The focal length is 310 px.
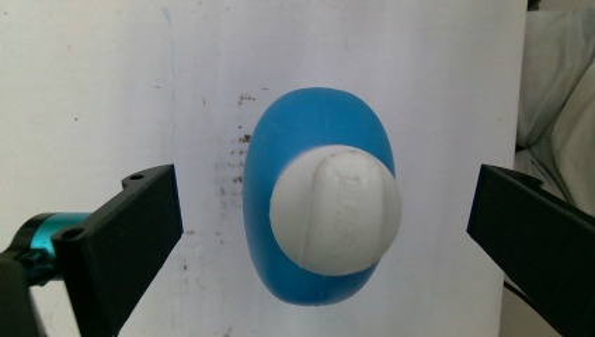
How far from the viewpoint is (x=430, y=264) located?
0.913 ft

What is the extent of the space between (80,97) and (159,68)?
0.221 ft

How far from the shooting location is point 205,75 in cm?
24.9

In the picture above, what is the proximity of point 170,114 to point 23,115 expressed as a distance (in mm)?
115

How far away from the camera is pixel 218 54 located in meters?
0.249

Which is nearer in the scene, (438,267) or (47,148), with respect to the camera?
(47,148)

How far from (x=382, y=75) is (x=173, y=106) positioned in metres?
0.177

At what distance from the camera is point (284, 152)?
0.090 m

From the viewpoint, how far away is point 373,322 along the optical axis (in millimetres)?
280

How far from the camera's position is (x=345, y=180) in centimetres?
6.3

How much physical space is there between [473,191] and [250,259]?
208mm

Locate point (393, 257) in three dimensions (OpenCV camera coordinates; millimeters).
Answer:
(87, 80, 275)

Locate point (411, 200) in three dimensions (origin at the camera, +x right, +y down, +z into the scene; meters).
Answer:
(0.102, 0.028, 0.271)

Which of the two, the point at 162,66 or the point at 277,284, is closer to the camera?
the point at 277,284

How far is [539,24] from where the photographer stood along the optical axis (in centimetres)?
39.3

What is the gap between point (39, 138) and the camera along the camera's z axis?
0.244 metres

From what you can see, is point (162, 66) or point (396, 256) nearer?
point (162, 66)
